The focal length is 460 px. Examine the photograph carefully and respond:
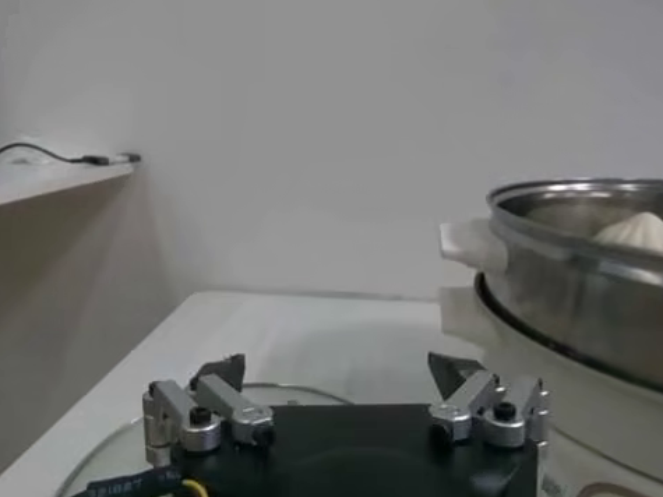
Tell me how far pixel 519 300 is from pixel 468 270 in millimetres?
396

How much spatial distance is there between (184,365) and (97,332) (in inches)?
14.61

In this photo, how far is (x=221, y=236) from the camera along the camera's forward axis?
2.380ft

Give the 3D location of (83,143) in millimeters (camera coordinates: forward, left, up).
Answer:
(709, 393, 167)

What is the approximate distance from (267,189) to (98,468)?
0.434 meters

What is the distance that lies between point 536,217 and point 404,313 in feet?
0.905

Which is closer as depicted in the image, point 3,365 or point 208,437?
point 208,437

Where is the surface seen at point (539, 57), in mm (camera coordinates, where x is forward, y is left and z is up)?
(601, -268, 246)

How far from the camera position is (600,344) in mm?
256

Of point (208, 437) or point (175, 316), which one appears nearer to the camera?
point (208, 437)

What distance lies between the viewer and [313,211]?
696 millimetres

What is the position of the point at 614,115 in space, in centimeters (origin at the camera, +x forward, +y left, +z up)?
(60.9, -36.9, 17.3)

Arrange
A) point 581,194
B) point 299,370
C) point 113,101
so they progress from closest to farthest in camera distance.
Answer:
point 581,194 < point 299,370 < point 113,101

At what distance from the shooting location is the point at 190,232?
28.70 inches

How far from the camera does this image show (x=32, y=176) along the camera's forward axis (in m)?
0.548

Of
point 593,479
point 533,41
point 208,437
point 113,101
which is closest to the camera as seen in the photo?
point 208,437

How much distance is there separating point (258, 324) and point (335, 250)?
0.168 m

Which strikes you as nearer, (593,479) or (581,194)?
(593,479)

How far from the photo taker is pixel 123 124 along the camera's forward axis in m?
0.694

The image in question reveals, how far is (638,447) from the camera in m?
0.256

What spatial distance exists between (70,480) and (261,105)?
509 mm

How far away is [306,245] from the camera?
713 mm

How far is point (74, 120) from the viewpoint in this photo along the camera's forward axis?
2.300 ft
